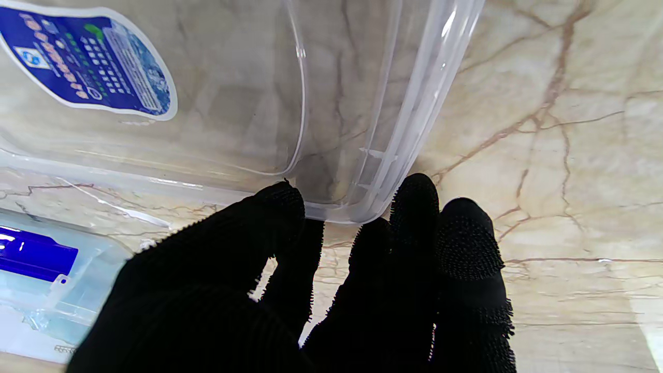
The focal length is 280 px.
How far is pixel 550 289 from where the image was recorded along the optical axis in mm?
189

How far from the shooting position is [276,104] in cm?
10.3

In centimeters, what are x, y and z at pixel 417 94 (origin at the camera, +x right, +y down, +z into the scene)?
(3.0, -3.3, 9.1)

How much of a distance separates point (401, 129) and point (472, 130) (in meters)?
0.024

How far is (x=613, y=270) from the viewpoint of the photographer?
0.156 metres

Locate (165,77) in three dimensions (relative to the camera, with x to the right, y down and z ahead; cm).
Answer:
(-5.7, -4.3, 10.2)

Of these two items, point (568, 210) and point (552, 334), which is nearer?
point (568, 210)

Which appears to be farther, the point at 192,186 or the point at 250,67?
the point at 192,186

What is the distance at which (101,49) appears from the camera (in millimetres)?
97

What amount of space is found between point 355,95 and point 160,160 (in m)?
0.107

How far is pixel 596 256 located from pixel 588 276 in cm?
2.8

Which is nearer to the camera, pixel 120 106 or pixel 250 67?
pixel 250 67

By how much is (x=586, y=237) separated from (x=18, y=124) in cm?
28.6

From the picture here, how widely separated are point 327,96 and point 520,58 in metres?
0.057

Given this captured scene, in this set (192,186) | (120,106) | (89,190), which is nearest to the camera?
(120,106)

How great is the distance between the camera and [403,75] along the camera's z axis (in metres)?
0.087

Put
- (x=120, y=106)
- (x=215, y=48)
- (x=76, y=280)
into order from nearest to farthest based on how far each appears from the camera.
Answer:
(x=215, y=48) → (x=120, y=106) → (x=76, y=280)

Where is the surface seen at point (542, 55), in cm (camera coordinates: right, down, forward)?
(5.9, -3.8, 7.6)

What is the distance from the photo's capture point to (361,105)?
0.323 ft

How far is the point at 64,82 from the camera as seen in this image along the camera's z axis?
0.111m

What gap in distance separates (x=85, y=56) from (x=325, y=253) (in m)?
0.164

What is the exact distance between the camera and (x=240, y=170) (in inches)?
5.48

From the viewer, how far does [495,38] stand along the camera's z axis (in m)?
0.075
